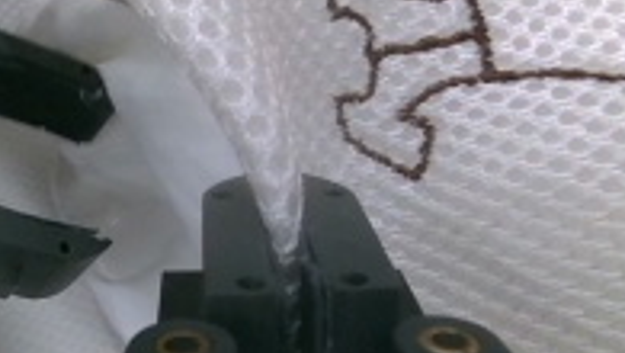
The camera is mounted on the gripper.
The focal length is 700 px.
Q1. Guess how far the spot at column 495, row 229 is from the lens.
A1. 12.8 centimetres

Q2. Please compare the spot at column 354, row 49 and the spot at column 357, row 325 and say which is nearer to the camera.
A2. the spot at column 357, row 325

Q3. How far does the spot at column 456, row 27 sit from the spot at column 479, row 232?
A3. 4.5 centimetres

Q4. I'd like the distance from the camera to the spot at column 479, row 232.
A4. 12.9 centimetres

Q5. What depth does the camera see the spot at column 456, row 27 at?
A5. 14.9 centimetres

